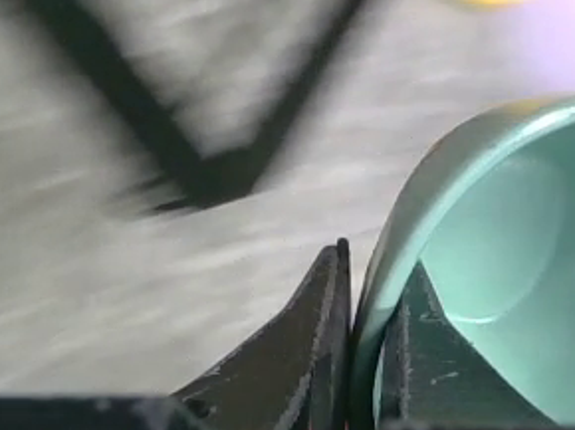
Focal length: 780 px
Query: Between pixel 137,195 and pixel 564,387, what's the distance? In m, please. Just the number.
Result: 0.264
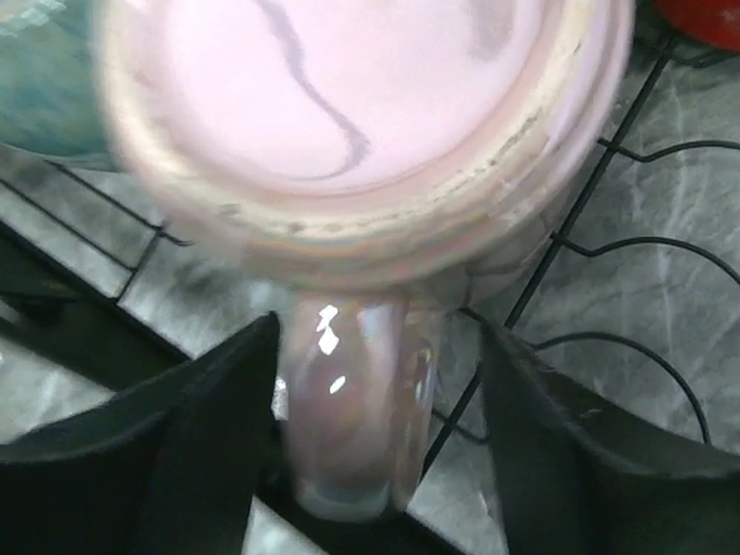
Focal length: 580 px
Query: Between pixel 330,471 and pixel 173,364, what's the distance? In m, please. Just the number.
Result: 0.102
